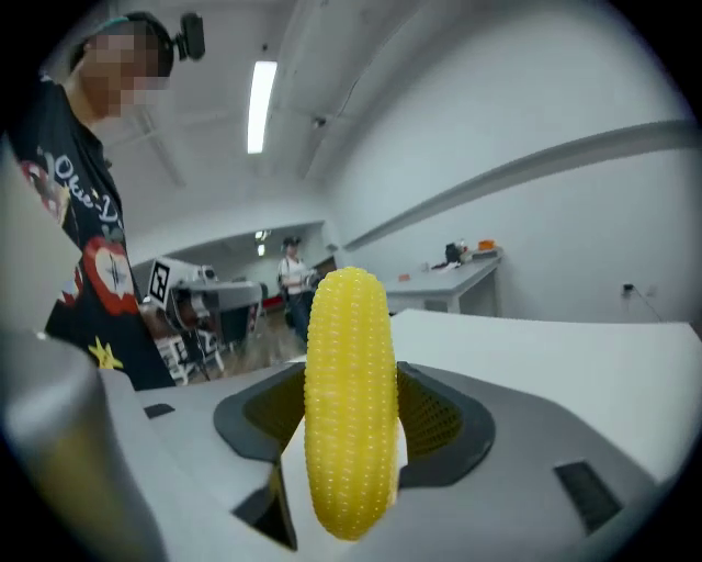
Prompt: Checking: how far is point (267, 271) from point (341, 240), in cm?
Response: Just about 291.3 cm.

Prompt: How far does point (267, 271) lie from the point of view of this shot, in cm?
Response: Approximately 493.4 cm.

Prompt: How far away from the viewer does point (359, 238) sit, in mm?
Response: Roughly 3030 mm from the viewpoint.

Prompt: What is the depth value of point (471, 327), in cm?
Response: 35.7 cm from the camera.

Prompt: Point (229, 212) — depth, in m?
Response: Estimated at 2.493 m.

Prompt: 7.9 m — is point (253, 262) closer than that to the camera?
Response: Yes.

